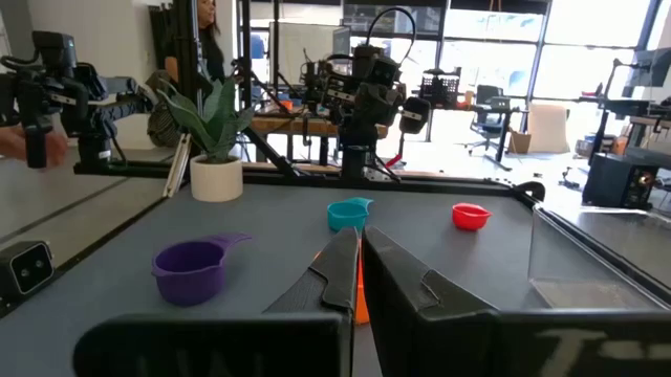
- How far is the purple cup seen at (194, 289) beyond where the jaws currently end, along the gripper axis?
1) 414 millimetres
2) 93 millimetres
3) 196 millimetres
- 3
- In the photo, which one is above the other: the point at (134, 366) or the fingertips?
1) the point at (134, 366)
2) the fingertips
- 2
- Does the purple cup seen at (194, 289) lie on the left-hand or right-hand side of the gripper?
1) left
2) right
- 1
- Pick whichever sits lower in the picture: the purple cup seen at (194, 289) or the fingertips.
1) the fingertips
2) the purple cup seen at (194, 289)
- 2
